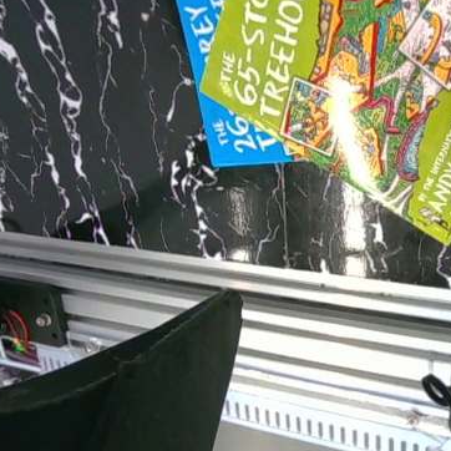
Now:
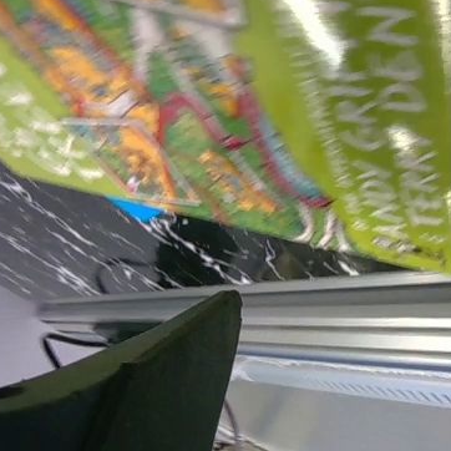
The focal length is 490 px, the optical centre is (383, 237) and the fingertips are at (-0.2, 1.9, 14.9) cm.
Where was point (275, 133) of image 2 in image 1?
[420, 135]
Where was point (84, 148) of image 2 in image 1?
[287, 96]
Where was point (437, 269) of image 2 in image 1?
[442, 238]
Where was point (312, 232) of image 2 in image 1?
[389, 194]
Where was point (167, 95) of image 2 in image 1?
[380, 96]
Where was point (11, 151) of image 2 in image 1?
[225, 76]
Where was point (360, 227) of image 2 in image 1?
[421, 198]
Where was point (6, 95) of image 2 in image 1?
[276, 52]
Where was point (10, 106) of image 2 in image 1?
[269, 57]
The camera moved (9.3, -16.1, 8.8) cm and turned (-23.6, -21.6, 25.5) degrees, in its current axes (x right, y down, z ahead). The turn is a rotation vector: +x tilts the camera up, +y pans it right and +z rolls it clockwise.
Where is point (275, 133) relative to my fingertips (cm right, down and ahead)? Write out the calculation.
In image 1: (420, 135)
Lens distortion: small
Without the rotation = (420, 135) rotated by (23.6, 21.6, -25.5) degrees = (526, -187)
Shift in y = -187 − 133 = -320 px
Pixels from centre = -187 − 237 = -424 px
Depth = (focal length × move down − pixels from centre × move ahead) / shift = (490 × (-16.1) − (-424) × 8.8) / (-320) = (-7889 − (-3731.2)) / (-320) = -4157.8 / (-320) = 13.0 cm
Right of the camera = (x − centre x) × depth / focal length = (275 − 383) × 13.0 / 490 = -2.9 cm
Down from the camera = (y − centre y) × depth / focal length = (133 − 237) × 13.0 / 490 = -2.8 cm
From the fingertips = (right, down, depth) − fingertips = (-2.9, -2.8, 13.0) − (-0.2, 1.9, 14.9) = (-2.7, -4.7, -1.9) cm
Between the fingers? no
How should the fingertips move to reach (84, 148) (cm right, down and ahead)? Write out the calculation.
In image 1: (287, 96)
Lens distortion: small
Without the rotation = (287, 96) rotated by (23.6, 21.6, -25.5) degrees = (357, -126)
Shift in y = -126 − 148 = -274 px
Pixels from centre = -126 − 237 = -363 px
Depth = (focal length × move down − pixels from centre × move ahead) / shift = (490 × (-16.1) − (-363) × 8.8) / (-274) = (-7889 − (-3194.4)) / (-274) = -4694.6 / (-274) = 17.1 cm
Right of the camera ≈ -10.6 cm
Down from the camera ≈ -3.1 cm
From the fingertips = (right, down, depth) − fingertips = (-10.6, -3.1, 17.1) − (-0.2, 1.9, 14.9) = (-10.4, -5.0, 2.2) cm
Between the fingers? no
